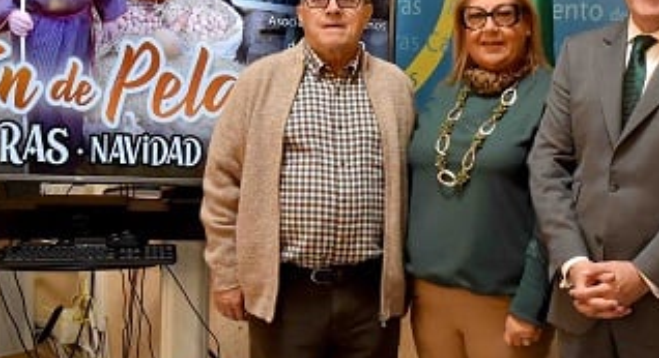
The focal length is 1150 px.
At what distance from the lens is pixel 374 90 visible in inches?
110

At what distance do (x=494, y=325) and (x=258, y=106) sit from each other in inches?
30.4

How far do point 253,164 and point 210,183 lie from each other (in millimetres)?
170

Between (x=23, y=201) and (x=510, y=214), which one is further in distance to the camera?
(x=23, y=201)

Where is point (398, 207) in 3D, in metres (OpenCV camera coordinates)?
(0.17, 0.07, 2.74)

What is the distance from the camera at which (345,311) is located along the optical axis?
278cm

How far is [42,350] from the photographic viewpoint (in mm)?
4971

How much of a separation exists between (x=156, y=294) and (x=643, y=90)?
272cm

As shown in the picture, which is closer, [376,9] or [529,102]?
[529,102]

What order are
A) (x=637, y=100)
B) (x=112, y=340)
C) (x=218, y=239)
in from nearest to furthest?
(x=637, y=100), (x=218, y=239), (x=112, y=340)

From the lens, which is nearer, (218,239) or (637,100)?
(637,100)

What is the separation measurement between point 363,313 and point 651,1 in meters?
1.02

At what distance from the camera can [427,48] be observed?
372 centimetres

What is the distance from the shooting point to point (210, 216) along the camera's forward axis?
2891 millimetres

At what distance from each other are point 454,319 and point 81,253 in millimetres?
1135

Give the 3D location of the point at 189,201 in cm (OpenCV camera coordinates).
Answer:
(-40, 7, 337)

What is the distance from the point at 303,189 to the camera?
273cm

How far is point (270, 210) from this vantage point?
2737 mm

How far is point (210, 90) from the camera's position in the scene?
3.29 m

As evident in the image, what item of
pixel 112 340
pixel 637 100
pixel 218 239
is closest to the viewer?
pixel 637 100

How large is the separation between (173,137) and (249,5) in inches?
17.0

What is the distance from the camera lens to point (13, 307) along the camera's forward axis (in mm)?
4875

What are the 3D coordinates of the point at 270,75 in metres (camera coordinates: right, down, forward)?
(-0.14, -0.25, 2.83)
